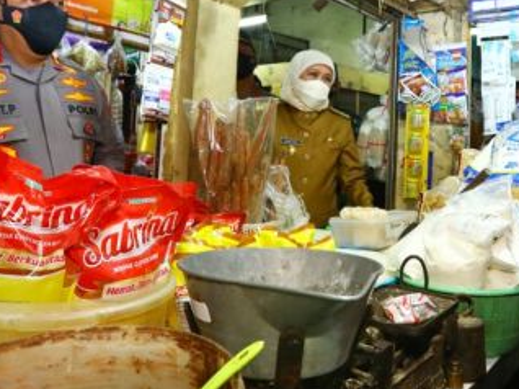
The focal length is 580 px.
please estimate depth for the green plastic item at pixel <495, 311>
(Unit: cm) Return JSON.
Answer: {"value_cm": 107.3}
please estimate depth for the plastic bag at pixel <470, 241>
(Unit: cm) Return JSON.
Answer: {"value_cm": 113.3}
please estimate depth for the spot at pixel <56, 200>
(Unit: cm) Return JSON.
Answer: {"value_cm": 65.1}
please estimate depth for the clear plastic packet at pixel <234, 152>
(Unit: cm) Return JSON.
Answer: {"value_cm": 139.2}
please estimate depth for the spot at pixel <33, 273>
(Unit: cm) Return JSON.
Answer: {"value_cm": 63.7}
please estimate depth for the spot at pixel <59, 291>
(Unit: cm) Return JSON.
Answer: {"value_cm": 66.2}
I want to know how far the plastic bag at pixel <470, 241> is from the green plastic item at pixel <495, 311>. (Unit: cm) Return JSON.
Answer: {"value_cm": 13.7}
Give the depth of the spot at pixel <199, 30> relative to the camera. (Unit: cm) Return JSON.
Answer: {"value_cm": 175.3}
